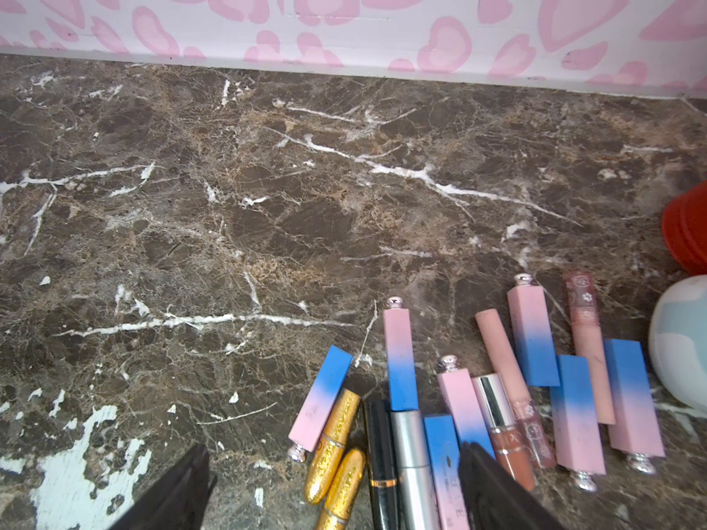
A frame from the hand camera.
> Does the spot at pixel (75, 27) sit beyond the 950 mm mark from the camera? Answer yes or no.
No.
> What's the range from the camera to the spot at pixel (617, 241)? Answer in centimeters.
Close to 27.9 cm.
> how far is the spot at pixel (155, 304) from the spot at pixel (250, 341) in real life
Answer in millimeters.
I'd say 99 mm.
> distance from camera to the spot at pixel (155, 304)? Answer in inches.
Its depth is about 10.4 in.
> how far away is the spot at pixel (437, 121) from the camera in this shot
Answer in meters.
Approximately 0.331 m.
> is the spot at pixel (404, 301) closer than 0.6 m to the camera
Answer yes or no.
Yes.
